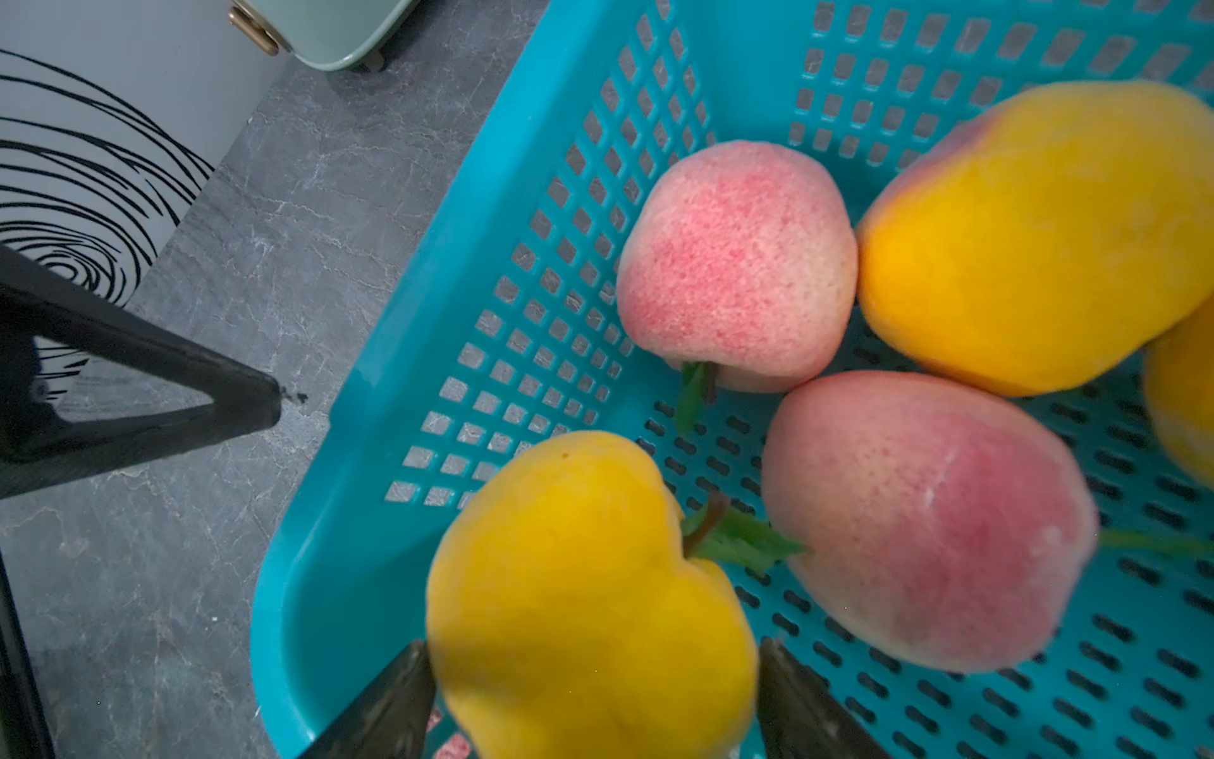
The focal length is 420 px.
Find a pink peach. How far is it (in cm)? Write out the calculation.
Location: (933, 496)
Opposite edges: (860, 637), (979, 391)
Size in pixels = √((979 − 860)² + (637 − 391)²) = 273 px
True size ≈ 6.4 cm
Distance from the camera = focal length × true size / size in pixels = 420 × 6.4 / 273 = 9.8 cm
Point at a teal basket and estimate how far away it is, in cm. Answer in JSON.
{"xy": [499, 359], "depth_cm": 13.5}
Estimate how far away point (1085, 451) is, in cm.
14.1
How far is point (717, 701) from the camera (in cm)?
8.3
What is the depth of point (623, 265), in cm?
14.1
